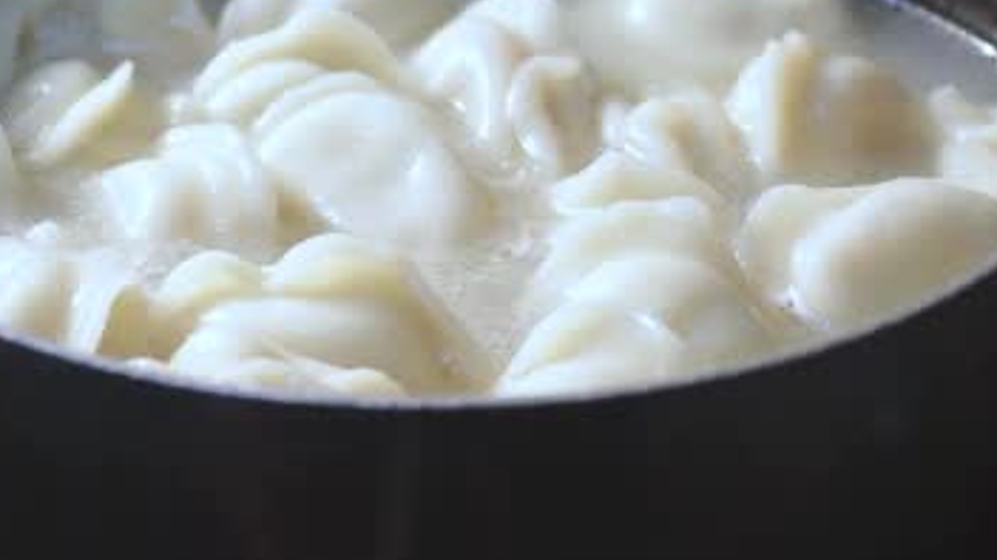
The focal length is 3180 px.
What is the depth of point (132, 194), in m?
0.457
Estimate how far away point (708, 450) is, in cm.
35.9
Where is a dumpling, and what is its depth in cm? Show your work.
Position in the image: (313, 322)
Endpoints: (151, 305), (472, 345)
Size in the image = sqrt((472 - 151)^2 + (345 - 305)^2) = 323 px
Actual size ≈ 4.2 cm
Depth = focal length * actual size / size in the image = 3180 * 4.2 / 323 = 41.3 cm
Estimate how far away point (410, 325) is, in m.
0.413
